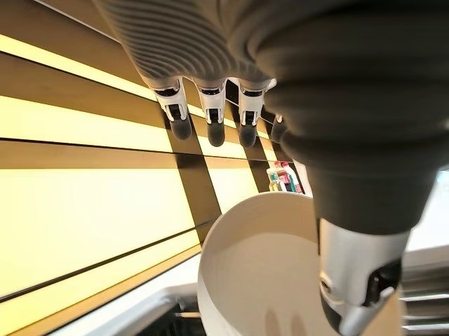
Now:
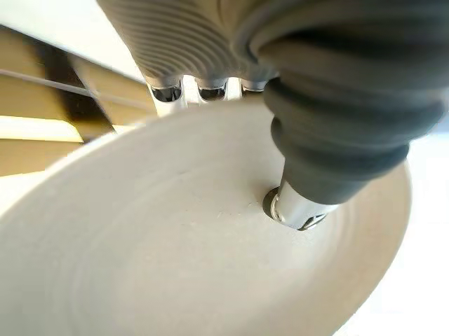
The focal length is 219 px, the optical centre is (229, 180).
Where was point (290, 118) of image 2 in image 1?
on the gripper
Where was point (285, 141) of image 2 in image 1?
on the gripper
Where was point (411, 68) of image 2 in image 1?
on the gripper
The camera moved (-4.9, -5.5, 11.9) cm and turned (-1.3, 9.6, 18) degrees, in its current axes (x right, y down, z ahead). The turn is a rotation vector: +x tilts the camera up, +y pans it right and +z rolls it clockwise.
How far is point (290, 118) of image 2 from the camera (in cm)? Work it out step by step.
In image 1: it moves with the camera, so can't triangulate
Depth by eye ~ 6.4 cm
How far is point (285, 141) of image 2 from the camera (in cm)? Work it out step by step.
In image 1: it moves with the camera, so can't triangulate
Depth by eye ~ 7.2 cm
